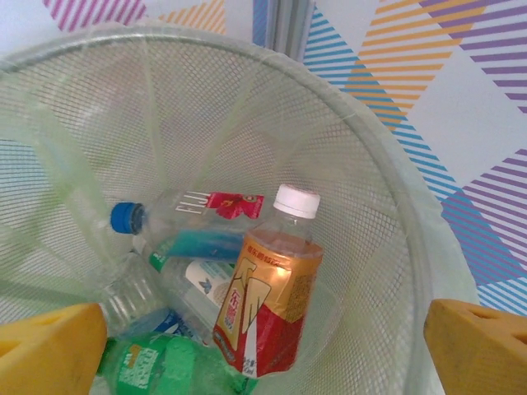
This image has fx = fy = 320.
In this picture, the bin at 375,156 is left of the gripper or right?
Right, that's it.
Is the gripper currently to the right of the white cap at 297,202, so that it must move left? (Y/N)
N
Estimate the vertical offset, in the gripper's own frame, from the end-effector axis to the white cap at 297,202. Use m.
Go 0.024 metres down.
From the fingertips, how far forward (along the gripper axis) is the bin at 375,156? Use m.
Looks like 0.083 metres.
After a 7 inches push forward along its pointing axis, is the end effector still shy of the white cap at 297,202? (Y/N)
N
